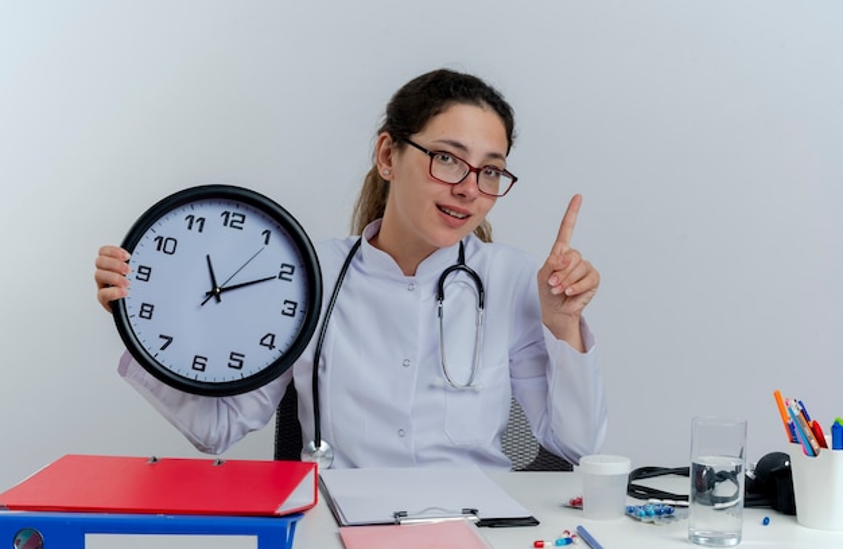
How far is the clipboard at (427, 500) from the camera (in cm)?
152.2
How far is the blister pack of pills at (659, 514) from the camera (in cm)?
148.4
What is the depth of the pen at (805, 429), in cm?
146.7
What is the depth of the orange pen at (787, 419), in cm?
148.5
